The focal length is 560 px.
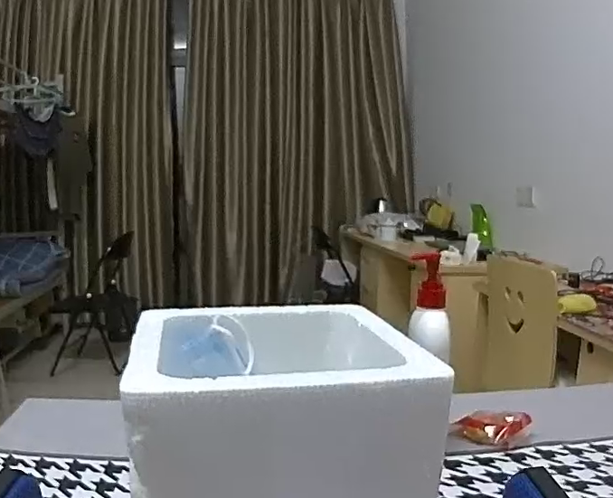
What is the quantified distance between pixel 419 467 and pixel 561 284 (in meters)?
1.448

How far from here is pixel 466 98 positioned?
3059 millimetres

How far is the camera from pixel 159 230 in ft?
12.779

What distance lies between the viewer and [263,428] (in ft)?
0.852

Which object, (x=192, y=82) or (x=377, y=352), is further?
(x=192, y=82)

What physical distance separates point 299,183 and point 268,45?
1.048 meters

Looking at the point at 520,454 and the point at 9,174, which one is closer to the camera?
the point at 520,454

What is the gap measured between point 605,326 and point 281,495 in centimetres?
103.7

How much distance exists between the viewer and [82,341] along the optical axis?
3.289 m

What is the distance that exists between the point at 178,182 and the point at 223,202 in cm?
39.2

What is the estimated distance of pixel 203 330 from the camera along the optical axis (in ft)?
1.316

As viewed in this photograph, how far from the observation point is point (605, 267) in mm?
1824

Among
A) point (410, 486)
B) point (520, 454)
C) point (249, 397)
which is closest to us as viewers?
point (249, 397)

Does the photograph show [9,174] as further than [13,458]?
Yes

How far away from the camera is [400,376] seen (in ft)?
0.910

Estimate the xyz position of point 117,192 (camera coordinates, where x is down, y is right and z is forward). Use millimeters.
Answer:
(-426, -1346, 3825)

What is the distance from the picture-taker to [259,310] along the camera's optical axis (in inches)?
16.70

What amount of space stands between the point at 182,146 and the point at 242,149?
451 mm

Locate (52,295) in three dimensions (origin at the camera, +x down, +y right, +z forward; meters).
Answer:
(0.294, -1.756, 3.580)

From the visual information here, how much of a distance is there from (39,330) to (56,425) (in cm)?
309.2

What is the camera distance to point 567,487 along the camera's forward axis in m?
0.441

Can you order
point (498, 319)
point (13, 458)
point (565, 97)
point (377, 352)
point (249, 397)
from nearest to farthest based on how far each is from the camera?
point (249, 397), point (377, 352), point (13, 458), point (498, 319), point (565, 97)

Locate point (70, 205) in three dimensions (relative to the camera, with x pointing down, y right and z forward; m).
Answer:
(-0.322, -1.597, 3.567)
